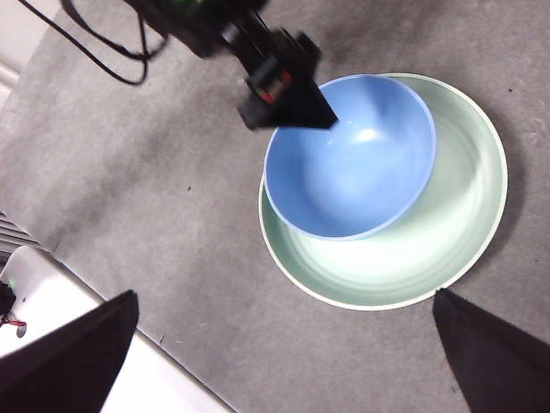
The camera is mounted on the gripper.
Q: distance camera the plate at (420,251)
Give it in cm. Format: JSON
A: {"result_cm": 30.9}
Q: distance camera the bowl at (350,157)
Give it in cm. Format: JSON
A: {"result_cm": 35.7}
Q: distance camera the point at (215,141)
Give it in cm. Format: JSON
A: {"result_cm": 45.0}
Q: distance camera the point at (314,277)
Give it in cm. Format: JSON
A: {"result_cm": 34.5}
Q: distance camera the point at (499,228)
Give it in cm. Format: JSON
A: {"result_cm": 29.2}
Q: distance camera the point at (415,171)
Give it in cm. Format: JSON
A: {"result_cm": 30.8}
